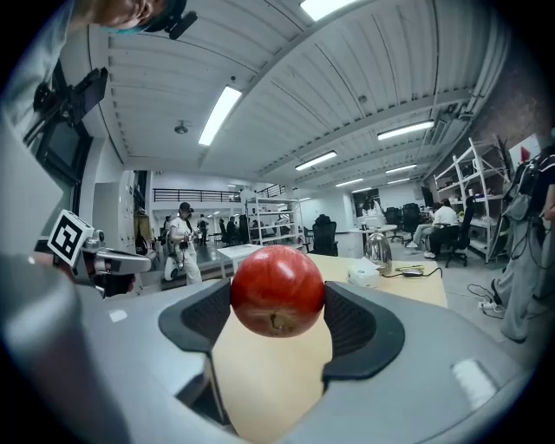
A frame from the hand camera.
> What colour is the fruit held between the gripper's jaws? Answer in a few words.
Red
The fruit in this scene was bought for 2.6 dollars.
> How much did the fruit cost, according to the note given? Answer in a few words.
2.6 dollars
> What distance is the surface at column 300, row 123 from the camera at? (Unit: m) Digits only.
2.13
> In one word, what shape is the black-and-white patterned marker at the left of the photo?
Square
> Taking depth into account, what's the distance between the apple at column 278, row 289 and the surface at column 315, row 137? (Unit: m) Digits only.
3.21
> Is the distance from the camera to the apple at column 278, row 289 greater than the distance to the surface at column 316, row 155? Reply YES or NO.
NO
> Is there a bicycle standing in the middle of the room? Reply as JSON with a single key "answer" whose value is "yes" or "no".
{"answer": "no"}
